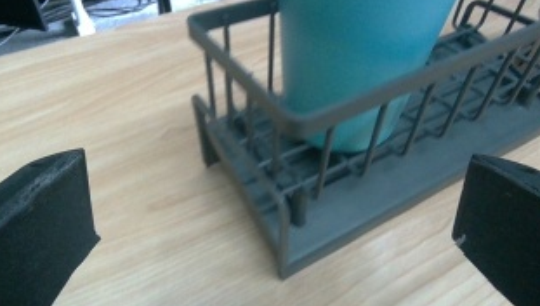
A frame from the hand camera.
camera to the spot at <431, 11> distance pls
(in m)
0.140 meters from the camera.

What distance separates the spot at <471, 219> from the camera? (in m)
Depth: 0.087 meters.

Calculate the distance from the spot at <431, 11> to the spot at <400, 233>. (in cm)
roughly 12.3 centimeters

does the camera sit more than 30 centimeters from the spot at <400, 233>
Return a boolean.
False

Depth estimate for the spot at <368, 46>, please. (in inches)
I'd estimate 5.7 inches.

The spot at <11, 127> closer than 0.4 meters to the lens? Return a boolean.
True

